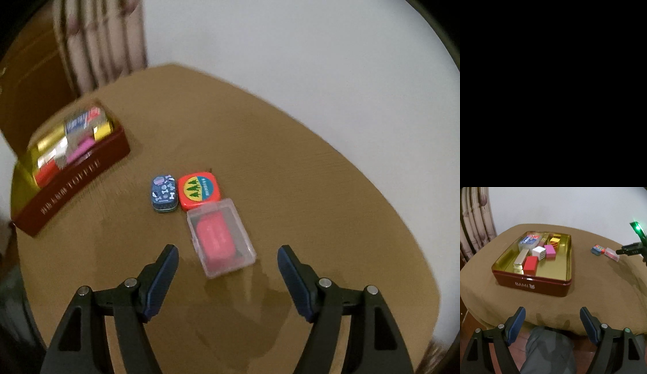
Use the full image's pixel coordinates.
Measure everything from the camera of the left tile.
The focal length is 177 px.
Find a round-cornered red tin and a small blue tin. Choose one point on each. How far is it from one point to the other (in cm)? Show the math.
Round-cornered red tin: at (199, 190), depth ≈ 19.5 cm
Small blue tin: at (163, 193), depth ≈ 18.6 cm
Difference in the image plane ≈ 3.9 cm
Depth difference = 19.5 - 18.6 = 0.9 cm
Distance = √(difference in the image plane² + depth difference²) = √(3.9² + 0.9²) = 4.0 cm
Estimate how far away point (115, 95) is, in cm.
35.4
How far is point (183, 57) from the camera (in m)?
0.48
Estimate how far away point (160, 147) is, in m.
0.26
